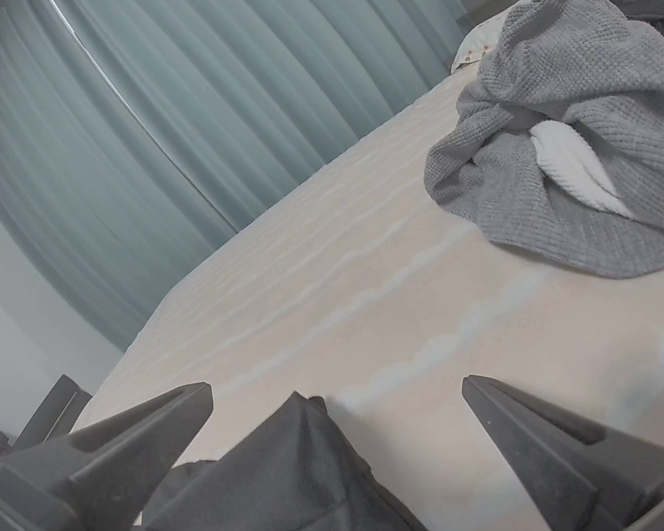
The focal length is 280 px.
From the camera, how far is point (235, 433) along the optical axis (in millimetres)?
187

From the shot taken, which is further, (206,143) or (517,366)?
(206,143)

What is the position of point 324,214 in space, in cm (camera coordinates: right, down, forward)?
(-1.3, -8.8, 47.1)

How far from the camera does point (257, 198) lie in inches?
51.10

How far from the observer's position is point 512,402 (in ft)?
0.229

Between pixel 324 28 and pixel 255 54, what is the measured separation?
333mm

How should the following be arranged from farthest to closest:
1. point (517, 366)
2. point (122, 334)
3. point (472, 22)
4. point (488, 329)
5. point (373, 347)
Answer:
point (122, 334), point (472, 22), point (373, 347), point (488, 329), point (517, 366)

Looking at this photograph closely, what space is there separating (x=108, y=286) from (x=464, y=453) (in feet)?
7.088

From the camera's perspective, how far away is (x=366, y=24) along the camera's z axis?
990 millimetres

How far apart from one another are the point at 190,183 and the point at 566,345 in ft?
4.862

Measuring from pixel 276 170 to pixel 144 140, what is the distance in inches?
27.79

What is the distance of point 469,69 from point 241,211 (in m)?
1.146

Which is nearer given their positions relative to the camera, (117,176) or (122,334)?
(117,176)

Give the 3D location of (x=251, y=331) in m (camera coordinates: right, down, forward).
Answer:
(-0.091, 0.075, 0.304)

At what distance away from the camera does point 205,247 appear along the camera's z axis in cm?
142.4

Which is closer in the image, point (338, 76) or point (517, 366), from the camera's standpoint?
point (517, 366)

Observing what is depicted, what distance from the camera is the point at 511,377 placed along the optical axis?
0.103m

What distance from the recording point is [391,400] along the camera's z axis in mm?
135

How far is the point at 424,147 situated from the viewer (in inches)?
15.72

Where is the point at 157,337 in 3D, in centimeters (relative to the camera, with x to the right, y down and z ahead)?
(-44.2, 18.7, 62.5)

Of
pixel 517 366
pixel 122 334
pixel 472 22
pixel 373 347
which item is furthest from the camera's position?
pixel 122 334

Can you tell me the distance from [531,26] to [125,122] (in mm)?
1619

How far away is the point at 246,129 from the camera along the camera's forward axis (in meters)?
1.145
